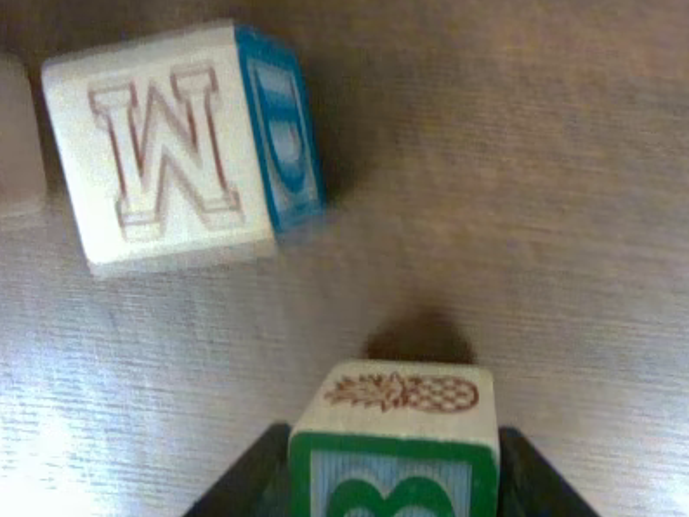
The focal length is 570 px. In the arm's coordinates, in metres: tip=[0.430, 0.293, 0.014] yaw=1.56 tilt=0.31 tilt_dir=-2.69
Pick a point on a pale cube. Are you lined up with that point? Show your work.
Pale cube: pixel (393, 450)
Going straight down, the gripper lands at: (389, 454)
Error right in the picture ≈ 0.003 m
Error up in the picture ≈ 0.011 m
Picture right, in the arm's axes = (cos(yaw), sin(yaw)) = (cos(1.56), sin(1.56)) = (0.011, 1.000)
Picture up, in the arm's axes = (-sin(yaw), cos(yaw)) = (-1.000, 0.011)
Move = error right × picture right + error up × picture up = 0.003 × (0.011, 1.000) + 0.011 × (-1.000, 0.011) = (-0.011, 0.003) m
Target = tip + move = (0.430, 0.293) + (-0.011, 0.003) = (0.419, 0.296) m
Distance to move = √((-0.011)² + 0.003²) = 0.011 m
Lined up (within 0.02 m)? 0.011 < 0.02, so yes
